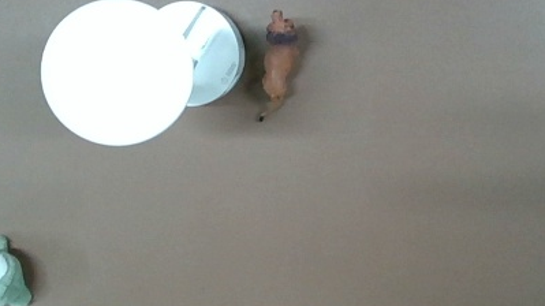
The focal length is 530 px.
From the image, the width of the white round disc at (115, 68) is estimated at 11.4 cm.
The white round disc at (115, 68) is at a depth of 41.5 cm.
